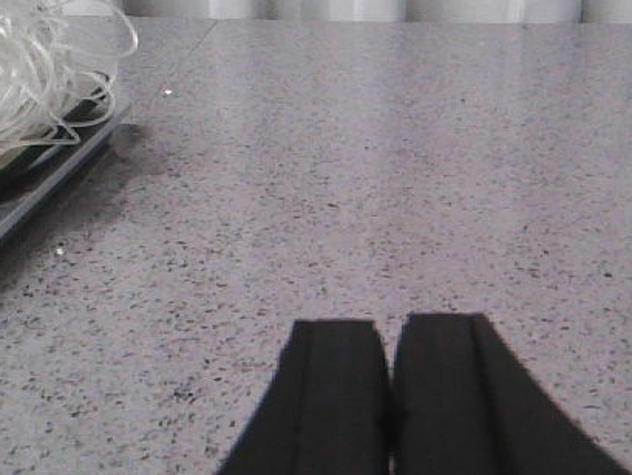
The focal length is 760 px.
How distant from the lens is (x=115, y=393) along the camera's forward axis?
251 millimetres

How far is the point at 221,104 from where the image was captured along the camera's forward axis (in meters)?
0.482

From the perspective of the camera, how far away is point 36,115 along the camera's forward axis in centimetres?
35.8

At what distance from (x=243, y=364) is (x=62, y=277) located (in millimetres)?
94

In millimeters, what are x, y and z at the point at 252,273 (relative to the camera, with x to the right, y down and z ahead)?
(-25, 14, 311)

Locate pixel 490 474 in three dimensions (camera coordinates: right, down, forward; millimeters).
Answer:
(18, 24, 79)

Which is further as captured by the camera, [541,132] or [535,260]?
[541,132]

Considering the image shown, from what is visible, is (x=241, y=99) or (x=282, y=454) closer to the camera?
(x=282, y=454)

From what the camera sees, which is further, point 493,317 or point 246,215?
point 246,215

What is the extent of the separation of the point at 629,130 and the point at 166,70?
31.6 centimetres

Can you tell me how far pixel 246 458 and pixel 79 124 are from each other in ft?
1.064

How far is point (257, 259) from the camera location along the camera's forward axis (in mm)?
320

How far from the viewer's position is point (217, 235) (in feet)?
1.107

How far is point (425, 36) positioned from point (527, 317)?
1.302ft

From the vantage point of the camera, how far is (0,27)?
0.338 m

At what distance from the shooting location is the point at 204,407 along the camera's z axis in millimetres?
244

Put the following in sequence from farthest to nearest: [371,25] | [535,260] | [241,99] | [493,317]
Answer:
1. [371,25]
2. [241,99]
3. [535,260]
4. [493,317]

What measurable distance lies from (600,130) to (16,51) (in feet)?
1.026

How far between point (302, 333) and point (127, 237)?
0.246 metres

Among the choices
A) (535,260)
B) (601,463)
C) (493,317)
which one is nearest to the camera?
(601,463)

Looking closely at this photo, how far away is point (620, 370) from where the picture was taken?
25.2 cm

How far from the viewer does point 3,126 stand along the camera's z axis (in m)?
0.345

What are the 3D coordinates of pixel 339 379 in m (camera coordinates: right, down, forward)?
(0.003, 0.017, 0.093)
